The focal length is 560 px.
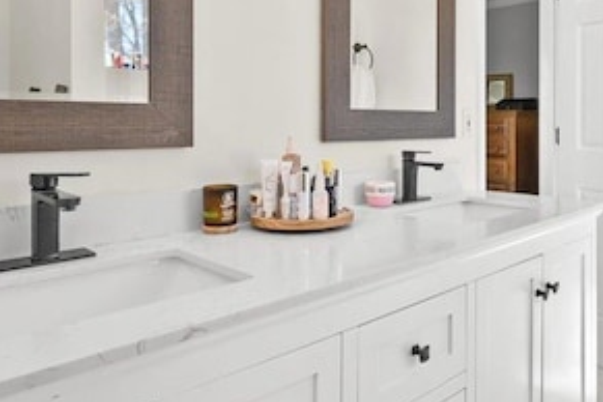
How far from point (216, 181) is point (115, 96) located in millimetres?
305

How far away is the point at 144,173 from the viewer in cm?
132

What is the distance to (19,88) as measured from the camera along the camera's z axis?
3.80 feet

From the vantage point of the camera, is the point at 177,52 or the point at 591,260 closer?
the point at 177,52

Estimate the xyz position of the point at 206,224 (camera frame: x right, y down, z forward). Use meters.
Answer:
(-0.20, 0.05, 1.35)

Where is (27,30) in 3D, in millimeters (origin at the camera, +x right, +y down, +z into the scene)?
(-516, -339, 1157)

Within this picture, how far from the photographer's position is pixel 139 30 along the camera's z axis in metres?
1.27

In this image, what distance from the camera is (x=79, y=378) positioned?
27.5 inches

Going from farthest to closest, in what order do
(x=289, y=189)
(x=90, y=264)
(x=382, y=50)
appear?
(x=382, y=50) → (x=289, y=189) → (x=90, y=264)

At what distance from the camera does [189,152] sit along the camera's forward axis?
1.37 meters

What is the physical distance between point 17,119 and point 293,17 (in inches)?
27.8

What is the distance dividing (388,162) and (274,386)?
3.51 feet

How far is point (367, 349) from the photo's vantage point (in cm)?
100

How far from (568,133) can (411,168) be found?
1191mm

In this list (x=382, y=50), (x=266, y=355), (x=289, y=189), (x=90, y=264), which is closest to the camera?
(x=266, y=355)

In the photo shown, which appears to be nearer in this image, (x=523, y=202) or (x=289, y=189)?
(x=289, y=189)

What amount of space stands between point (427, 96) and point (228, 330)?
1325 millimetres

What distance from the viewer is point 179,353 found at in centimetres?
78

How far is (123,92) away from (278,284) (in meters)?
0.62

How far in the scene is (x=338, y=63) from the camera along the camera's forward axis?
1607 mm

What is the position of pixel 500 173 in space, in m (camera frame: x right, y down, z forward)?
(1.26, -0.18, 3.36)

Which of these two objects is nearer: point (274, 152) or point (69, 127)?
point (69, 127)

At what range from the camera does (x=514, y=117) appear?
332 centimetres
